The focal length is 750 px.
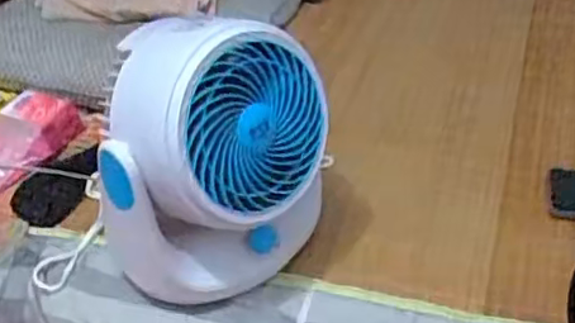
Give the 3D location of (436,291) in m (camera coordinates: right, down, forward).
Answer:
(0.156, 0.136, 0.775)

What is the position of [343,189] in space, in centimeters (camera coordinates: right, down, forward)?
(6.8, 3.4, 89.6)

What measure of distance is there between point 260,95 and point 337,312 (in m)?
0.239

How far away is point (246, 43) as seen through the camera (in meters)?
0.667

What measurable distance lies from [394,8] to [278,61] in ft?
2.518

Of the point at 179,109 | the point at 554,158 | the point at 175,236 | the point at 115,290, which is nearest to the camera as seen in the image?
the point at 179,109

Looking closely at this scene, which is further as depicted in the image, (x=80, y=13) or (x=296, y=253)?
(x=80, y=13)

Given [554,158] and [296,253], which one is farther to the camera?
[554,158]

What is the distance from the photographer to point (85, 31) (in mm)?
1092

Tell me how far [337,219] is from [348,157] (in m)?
0.145

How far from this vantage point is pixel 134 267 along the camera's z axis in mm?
742

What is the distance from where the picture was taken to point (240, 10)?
117.6 centimetres

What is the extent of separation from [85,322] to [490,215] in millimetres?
463

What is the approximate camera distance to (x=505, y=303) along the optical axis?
29.87 inches

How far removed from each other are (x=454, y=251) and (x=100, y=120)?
491mm

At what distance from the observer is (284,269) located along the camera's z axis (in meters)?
0.798

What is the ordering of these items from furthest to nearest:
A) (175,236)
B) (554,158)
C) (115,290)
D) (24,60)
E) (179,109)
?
(554,158)
(24,60)
(115,290)
(175,236)
(179,109)

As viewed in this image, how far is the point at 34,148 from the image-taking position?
943 mm

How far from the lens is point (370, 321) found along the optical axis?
0.747m

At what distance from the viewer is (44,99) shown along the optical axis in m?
0.976

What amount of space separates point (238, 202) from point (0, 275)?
295mm

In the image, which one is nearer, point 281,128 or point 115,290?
point 281,128

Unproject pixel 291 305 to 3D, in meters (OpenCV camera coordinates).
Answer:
(0.005, 0.148, 0.764)
